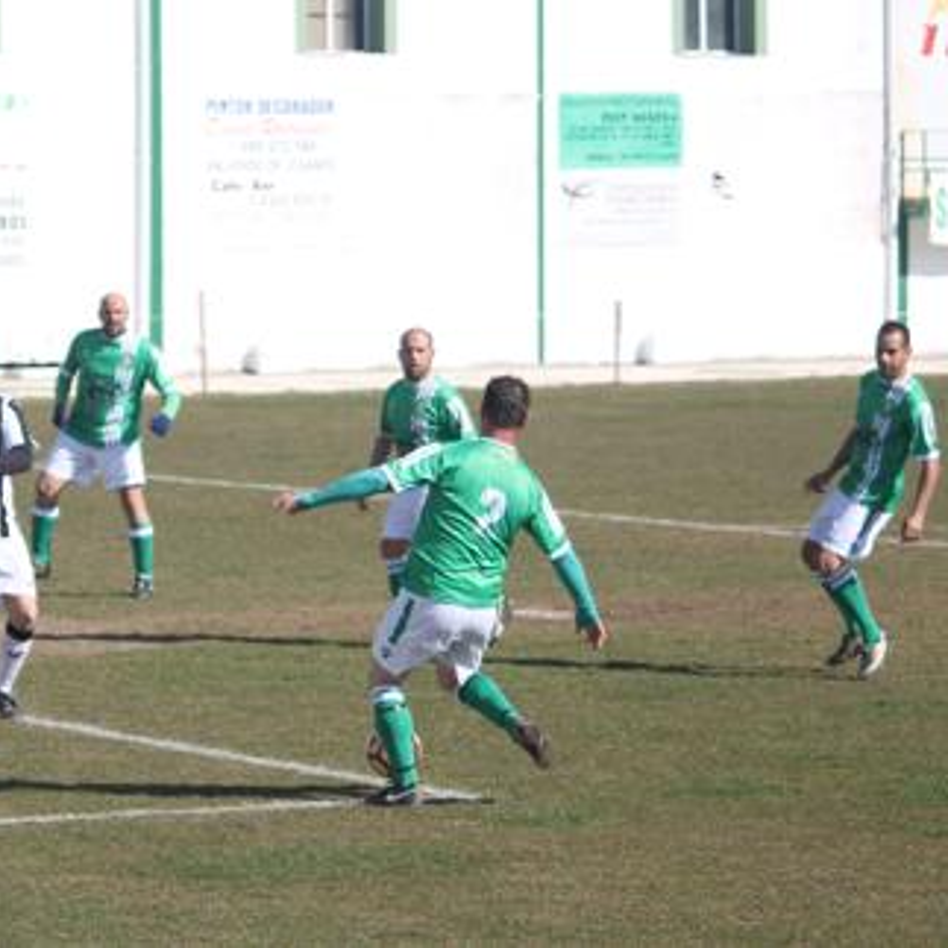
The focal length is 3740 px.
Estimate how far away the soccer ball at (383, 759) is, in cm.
1809.4
